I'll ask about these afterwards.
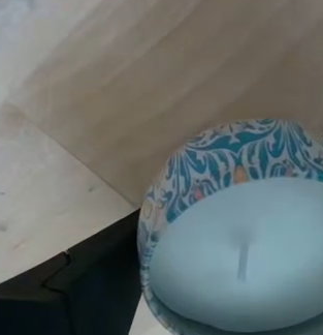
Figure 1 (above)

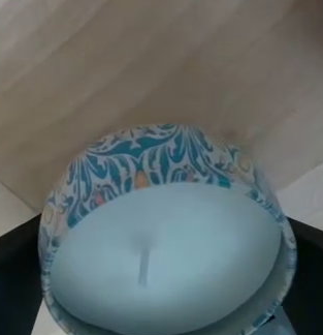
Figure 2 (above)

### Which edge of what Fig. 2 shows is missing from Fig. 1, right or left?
right

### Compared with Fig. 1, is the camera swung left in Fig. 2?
no

